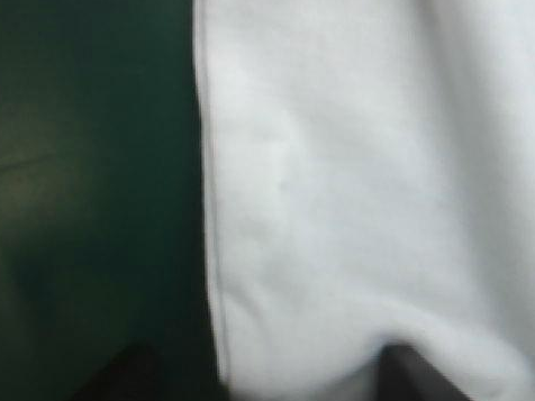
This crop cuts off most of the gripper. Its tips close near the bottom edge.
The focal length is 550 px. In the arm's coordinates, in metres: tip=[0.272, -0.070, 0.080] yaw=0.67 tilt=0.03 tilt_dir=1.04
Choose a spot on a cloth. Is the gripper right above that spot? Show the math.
Cloth: pixel (418, 155)
Where the gripper would land: (274, 383)
Gap right in the image ~ 0.029 m
Gap up in the image ~ 0.047 m
Image right, in the arm's axes = (cos(yaw), sin(yaw)) = (cos(0.67), sin(0.67)) = (0.784, 0.621)
Image up, in the arm's axes = (-sin(yaw), cos(yaw)) = (-0.621, 0.784)
Move = gap right * image right + gap up * image up = 0.029 * (0.784, 0.621) + 0.047 * (-0.621, 0.784) = (-0.006, 0.055) m
New position = tip + move = (0.272, -0.070) + (-0.006, 0.055) = (0.266, -0.015) m
Distance to move = sqrt((-0.006)**2 + 0.055**2) = 0.055 m
Lined up (within 0.02 m)? 0.055 >= 0.02, so no
